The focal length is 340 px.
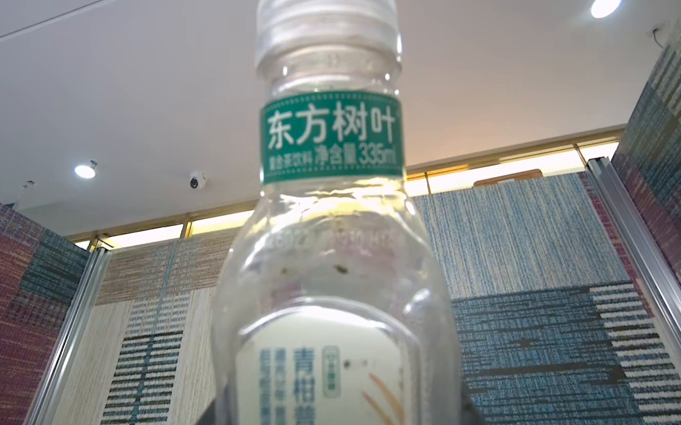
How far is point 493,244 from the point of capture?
672 millimetres

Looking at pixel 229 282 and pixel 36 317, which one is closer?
pixel 229 282

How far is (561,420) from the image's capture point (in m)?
0.539

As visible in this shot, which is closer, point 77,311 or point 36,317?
point 36,317

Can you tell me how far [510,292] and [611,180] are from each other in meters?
0.280

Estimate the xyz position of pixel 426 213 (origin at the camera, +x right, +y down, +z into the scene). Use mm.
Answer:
(183, 0, 734)

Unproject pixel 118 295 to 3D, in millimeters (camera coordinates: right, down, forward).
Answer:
(-542, 187, 850)

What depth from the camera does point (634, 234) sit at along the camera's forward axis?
1.970ft

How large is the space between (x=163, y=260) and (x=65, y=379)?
11.82 inches

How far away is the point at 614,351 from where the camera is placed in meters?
0.558

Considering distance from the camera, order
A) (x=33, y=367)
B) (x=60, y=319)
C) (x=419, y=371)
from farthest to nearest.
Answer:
(x=60, y=319)
(x=33, y=367)
(x=419, y=371)

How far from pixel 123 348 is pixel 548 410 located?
0.835 metres

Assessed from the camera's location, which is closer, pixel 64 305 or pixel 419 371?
pixel 419 371

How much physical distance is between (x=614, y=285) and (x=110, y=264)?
3.643 ft

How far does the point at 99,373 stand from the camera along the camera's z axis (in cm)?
77.0

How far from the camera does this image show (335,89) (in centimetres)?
7.3

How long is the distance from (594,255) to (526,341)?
0.642 feet

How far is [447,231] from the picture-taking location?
0.706 m

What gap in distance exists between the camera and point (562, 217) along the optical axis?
26.13 inches

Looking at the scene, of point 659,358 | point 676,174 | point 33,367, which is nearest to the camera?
point 676,174

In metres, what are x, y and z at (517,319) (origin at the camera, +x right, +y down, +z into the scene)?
(0.306, 0.171, 0.609)

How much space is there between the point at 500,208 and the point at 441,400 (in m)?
0.700

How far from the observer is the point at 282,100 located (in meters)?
0.075
